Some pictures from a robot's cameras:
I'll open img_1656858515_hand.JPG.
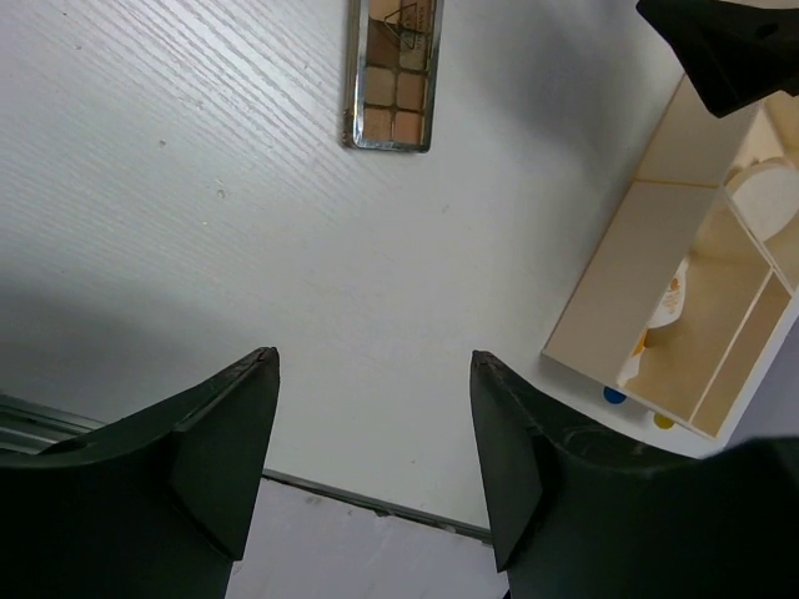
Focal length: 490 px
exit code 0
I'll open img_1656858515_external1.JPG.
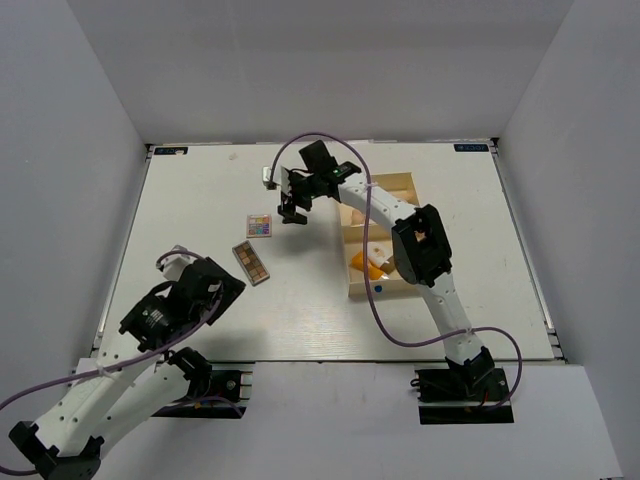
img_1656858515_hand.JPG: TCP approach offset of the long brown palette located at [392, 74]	18.8 cm
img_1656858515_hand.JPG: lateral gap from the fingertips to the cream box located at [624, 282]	Right: 18.8 cm
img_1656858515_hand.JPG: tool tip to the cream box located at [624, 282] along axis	17.5 cm
